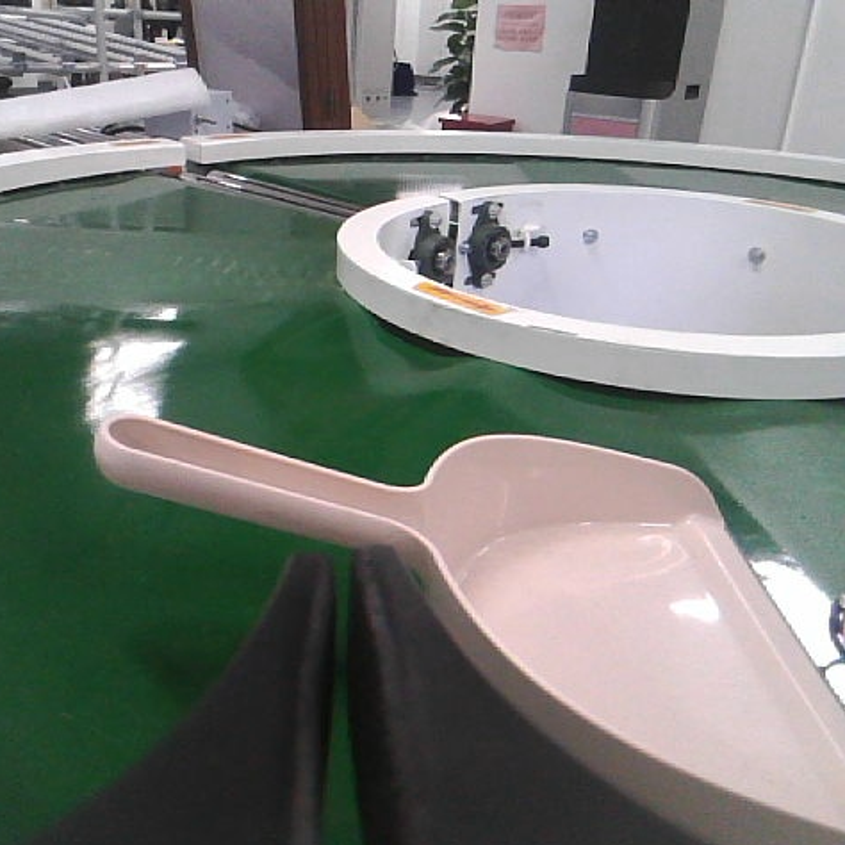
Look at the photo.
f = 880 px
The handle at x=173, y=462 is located 20.0 centimetres from the end effector's fingertips.
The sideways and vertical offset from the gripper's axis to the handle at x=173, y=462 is 5.4 centimetres to the left and 6.7 centimetres down.
